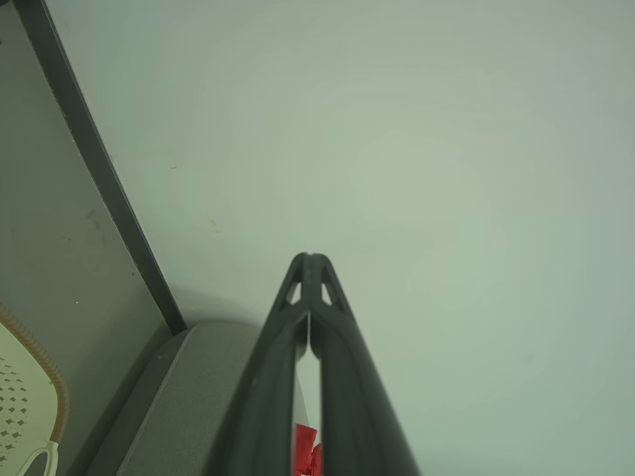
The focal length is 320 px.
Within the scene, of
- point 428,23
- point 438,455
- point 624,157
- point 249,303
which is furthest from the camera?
point 438,455

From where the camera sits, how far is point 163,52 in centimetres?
48.6

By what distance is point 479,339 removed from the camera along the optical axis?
0.747 meters

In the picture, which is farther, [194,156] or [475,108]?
[194,156]

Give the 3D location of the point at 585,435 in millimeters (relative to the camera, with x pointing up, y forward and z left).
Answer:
(-579, 893, -787)

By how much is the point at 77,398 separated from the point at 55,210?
337mm

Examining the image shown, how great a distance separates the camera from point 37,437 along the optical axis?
0.340m

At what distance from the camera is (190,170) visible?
585 millimetres

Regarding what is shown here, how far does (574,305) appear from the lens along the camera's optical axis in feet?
2.179

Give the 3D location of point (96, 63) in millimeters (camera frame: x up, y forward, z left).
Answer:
(279, 496, 351)

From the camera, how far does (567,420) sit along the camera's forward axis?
0.869m

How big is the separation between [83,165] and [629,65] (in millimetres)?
896

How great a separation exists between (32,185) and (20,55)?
20.0 centimetres

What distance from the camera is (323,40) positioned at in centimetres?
47.4

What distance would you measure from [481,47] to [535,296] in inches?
19.63

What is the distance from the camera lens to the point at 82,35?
0.476m

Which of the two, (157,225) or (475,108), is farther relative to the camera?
(157,225)

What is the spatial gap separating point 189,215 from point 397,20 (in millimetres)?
482

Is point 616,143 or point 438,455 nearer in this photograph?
point 616,143

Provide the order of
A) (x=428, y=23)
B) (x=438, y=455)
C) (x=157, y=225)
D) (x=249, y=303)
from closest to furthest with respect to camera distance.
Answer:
(x=428, y=23) → (x=157, y=225) → (x=249, y=303) → (x=438, y=455)

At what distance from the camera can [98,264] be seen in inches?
23.92

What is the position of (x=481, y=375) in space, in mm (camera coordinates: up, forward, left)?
(-351, 806, -421)

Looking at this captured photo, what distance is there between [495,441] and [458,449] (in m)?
0.118
